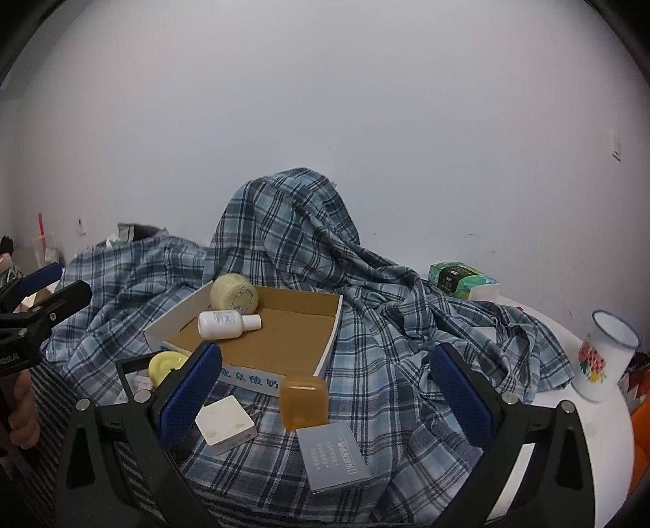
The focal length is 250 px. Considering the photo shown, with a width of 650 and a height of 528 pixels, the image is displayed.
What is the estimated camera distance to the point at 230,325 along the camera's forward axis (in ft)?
1.033

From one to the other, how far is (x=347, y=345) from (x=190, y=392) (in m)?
0.279

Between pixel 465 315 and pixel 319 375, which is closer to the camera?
pixel 319 375

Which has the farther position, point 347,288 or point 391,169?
point 391,169

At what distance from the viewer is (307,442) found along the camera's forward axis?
17.1cm

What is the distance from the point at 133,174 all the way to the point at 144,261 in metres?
0.382

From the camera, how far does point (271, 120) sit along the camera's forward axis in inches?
19.27

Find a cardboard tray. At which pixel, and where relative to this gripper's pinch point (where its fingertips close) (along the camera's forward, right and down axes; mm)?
[252,379], offset (104, -75, 75)

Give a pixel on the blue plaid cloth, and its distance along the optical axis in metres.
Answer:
(386, 308), 0.378 metres

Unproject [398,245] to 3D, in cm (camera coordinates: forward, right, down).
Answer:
(56.6, 17.5, -6.1)

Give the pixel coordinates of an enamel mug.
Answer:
(607, 358)

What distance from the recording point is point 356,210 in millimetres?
549

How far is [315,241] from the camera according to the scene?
0.442 m

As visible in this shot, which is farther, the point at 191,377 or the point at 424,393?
the point at 424,393

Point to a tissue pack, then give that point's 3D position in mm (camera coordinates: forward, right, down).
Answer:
[463, 280], at (416, 261, 18)

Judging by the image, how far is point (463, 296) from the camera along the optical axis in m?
0.403

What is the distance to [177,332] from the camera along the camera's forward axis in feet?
1.075

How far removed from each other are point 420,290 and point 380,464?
0.247 meters

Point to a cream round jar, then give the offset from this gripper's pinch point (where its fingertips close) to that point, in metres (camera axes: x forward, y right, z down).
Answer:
[234, 293], offset (0.214, -0.130, -0.005)

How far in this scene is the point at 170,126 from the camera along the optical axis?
50.5 centimetres

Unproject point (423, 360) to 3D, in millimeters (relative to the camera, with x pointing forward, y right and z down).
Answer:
(253, 112, 101)

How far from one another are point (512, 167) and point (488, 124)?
0.405 feet

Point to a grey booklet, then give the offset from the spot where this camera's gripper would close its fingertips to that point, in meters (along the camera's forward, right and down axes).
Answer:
(332, 455), offset (0.029, 0.006, 0.109)
